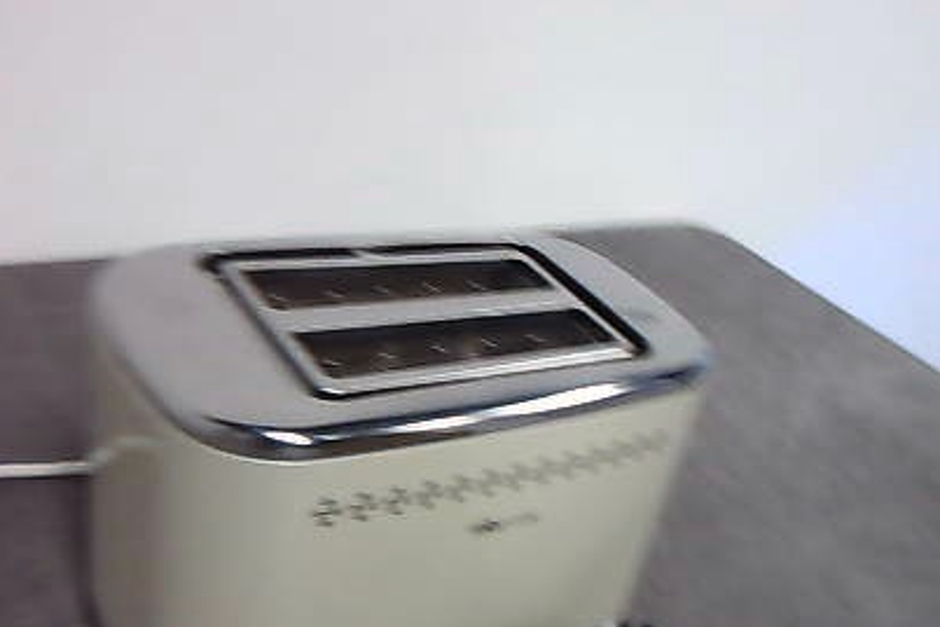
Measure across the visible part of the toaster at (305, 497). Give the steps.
True size: about 24.7 cm
Opposite edges: (91, 500), (664, 494)
Size in pixels = sqrt((664 - 91)^2 + (500 - 494)^2) = 573 px
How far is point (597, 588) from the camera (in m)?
0.514
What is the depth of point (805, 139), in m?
1.248
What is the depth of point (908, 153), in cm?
139.8
